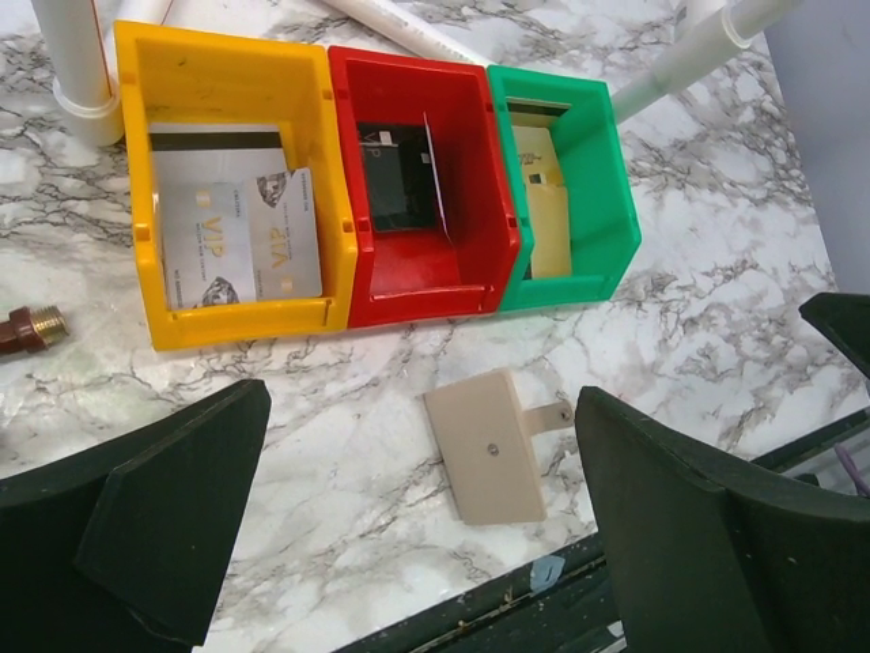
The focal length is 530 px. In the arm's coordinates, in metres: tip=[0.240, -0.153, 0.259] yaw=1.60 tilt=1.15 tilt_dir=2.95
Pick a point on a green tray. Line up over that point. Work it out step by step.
Green tray: pixel (602, 218)
Going straight down, the gripper lands at: (277, 432)
Gap right in the picture ≈ 0.251 m
Gap up in the picture ≈ 0.182 m
Picture right, in the arm's axes = (cos(yaw), sin(yaw)) = (cos(1.60), sin(1.60)) = (-0.029, 1.000)
Picture up, in the arm's axes = (-sin(yaw), cos(yaw)) = (-1.000, -0.029)
Move = gap right × picture right + gap up × picture up = 0.251 × (-0.029, 1.000) + 0.182 × (-1.000, -0.029) = (-0.189, 0.246) m
New position = tip + move = (0.240, -0.153) + (-0.189, 0.246) = (0.051, 0.093) m
Length of the move = √((-0.189)² + 0.246²) = 0.310 m
Lined up before moving (within 0.02 m)? 0.310 ≥ 0.02, so no
